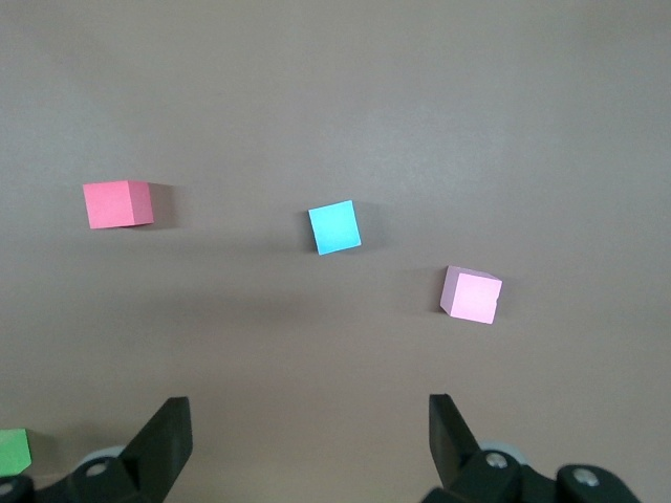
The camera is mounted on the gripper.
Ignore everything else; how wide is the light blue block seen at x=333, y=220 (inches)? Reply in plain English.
From the image, the width of the light blue block seen at x=333, y=220 is estimated at 2.3 in.

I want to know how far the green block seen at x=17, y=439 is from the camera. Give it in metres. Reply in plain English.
The estimated depth of the green block seen at x=17, y=439 from the camera is 0.622 m.

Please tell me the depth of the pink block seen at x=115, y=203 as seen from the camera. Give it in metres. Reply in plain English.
The distance from the camera to the pink block seen at x=115, y=203 is 0.520 m.

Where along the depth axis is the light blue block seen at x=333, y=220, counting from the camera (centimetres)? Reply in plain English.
The camera is separated from the light blue block seen at x=333, y=220 by 53.1 cm.

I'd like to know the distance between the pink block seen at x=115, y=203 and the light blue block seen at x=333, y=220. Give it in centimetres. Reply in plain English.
Measured in 3D, the distance from the pink block seen at x=115, y=203 to the light blue block seen at x=333, y=220 is 28.2 cm.

